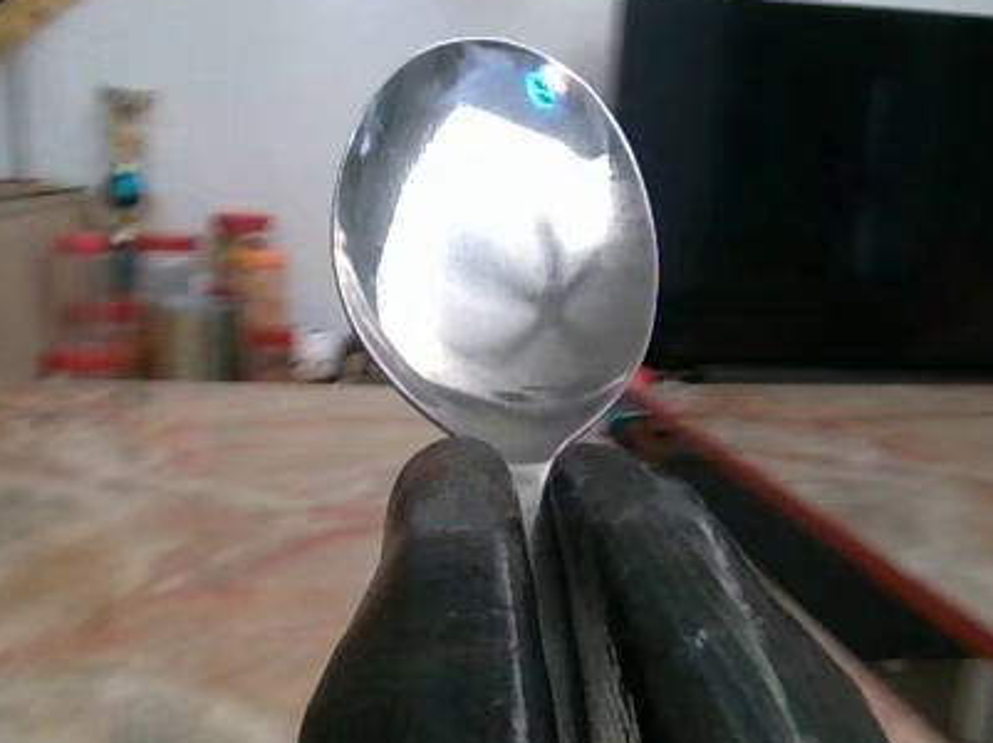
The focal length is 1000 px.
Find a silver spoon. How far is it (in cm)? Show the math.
Pixel: (494, 241)
Opposite edges: (369, 104), (627, 381)
Size in pixels = sqrt((627 - 369)^2 + (381 - 104)^2) = 379 px
True size ≈ 4.7 cm
Distance = focal length * true size / size in pixels = 1000 * 4.7 / 379 = 12.4 cm
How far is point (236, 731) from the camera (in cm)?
40.2
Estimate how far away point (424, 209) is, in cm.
12.2
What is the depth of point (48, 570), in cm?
54.7
